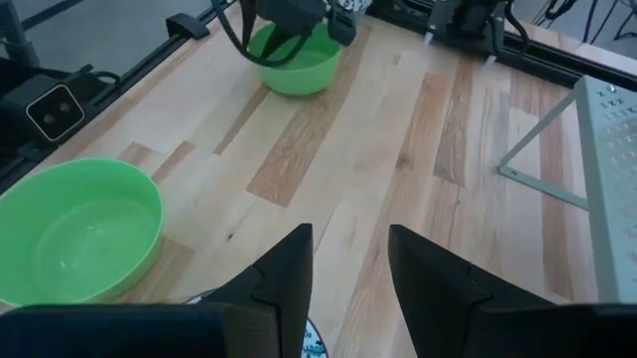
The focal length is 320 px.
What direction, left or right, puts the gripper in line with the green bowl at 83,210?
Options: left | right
left

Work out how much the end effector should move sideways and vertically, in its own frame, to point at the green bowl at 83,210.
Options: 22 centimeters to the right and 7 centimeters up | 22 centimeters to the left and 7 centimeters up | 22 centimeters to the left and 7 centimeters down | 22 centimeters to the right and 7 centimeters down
22 centimeters to the left and 7 centimeters down

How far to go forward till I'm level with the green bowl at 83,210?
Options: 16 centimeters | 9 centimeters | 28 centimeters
16 centimeters

